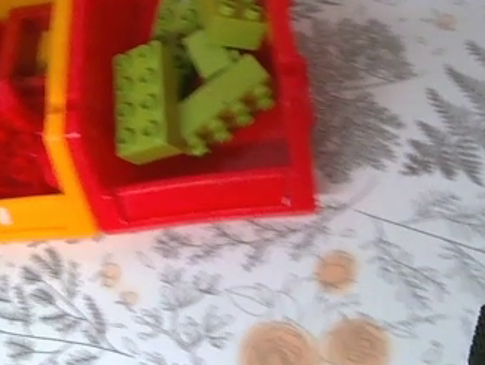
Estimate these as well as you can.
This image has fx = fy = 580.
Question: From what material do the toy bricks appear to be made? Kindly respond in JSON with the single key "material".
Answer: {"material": "plastic"}

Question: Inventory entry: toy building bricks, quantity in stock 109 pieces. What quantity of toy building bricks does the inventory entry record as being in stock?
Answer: The inventory entry records 109 pieces in stock.

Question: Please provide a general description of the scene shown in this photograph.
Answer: A red container holding several green toy bricks stands beside a yellow-orange container with red items inside. Both rest on a pale surface printed with grey foliage and orange-brown round shapes. The image is somewhat blurred, and a small dark object is visible at the right edge.

Question: L/R offset to the red bin at pixel <200, 191> from the tips in inches?
Answer: Right 0.4 inches.

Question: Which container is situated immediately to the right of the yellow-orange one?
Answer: The red container

